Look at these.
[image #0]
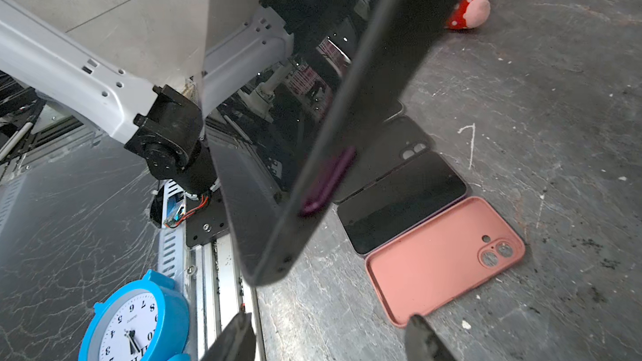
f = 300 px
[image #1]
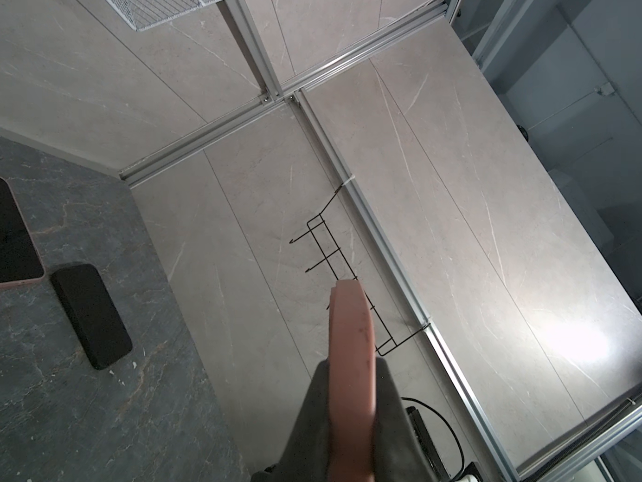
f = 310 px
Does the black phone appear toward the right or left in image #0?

right

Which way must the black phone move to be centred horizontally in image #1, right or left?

right

